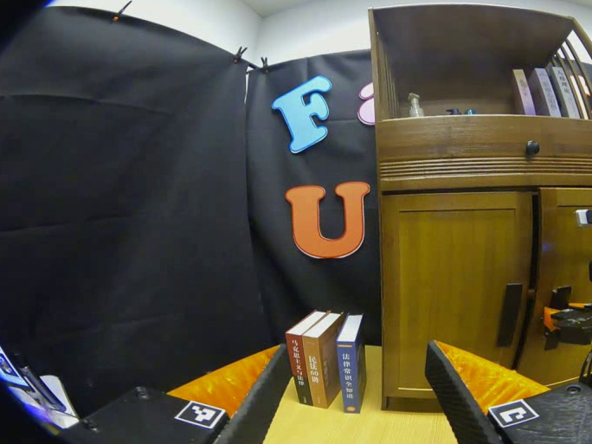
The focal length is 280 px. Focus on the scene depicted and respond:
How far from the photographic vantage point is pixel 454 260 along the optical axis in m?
0.413

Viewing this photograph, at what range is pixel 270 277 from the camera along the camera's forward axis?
1078 millimetres

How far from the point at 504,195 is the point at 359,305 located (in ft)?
2.352

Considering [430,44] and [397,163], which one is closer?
[397,163]

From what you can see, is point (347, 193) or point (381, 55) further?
point (347, 193)

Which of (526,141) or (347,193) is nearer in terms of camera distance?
(526,141)

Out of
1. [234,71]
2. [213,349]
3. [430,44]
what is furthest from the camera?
[234,71]

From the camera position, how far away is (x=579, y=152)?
276 mm

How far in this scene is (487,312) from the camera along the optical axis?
38.5 cm

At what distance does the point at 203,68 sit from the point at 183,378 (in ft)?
4.127

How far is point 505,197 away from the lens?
36.2 cm

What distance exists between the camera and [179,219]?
33.59 inches

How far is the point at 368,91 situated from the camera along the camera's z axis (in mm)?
913

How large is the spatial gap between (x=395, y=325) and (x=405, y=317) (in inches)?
1.16

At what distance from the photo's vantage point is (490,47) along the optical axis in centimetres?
50.2

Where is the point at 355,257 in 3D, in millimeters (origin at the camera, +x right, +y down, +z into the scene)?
(206, 142, 947)

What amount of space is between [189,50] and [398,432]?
1491 mm

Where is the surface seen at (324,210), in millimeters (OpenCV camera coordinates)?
(100, -46, 991)

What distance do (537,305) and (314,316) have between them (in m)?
0.499

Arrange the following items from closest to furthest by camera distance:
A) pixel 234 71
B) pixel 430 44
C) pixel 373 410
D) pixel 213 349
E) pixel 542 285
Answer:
1. pixel 542 285
2. pixel 373 410
3. pixel 430 44
4. pixel 213 349
5. pixel 234 71

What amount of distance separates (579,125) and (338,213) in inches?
31.44

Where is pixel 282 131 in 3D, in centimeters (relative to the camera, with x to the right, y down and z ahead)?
(-6.8, -40.9, 106.9)

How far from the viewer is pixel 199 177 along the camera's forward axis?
914 mm
